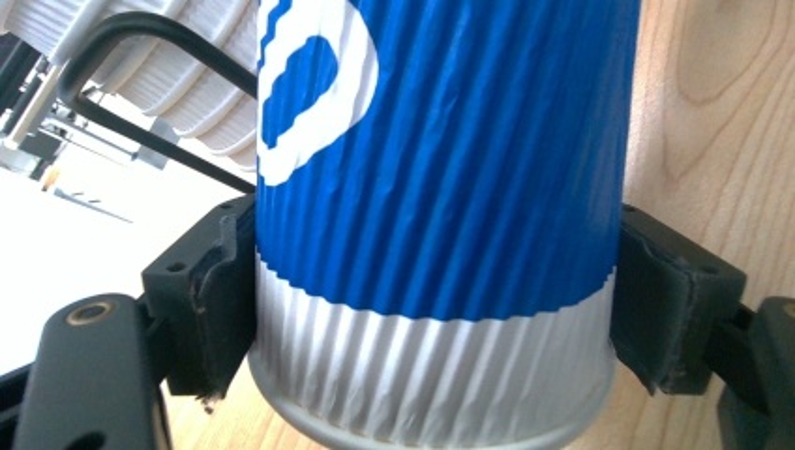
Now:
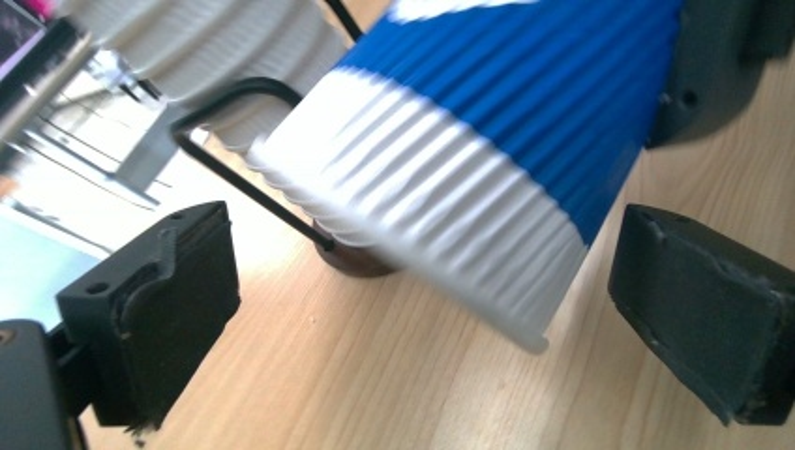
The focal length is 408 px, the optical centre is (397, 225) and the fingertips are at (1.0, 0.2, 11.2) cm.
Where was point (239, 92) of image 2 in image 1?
[113, 33]
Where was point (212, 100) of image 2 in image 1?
[84, 45]
